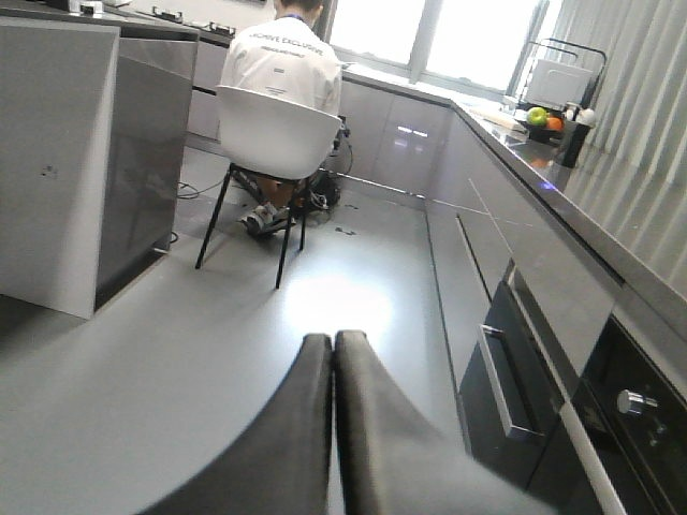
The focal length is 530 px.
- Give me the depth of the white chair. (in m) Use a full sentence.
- Measured from the camera, the white chair is 2.10 m away.
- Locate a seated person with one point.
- (284, 59)
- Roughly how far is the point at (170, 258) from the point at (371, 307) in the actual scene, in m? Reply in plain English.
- Straight-line distance, the point at (170, 258) to the point at (371, 307): 0.89 m.
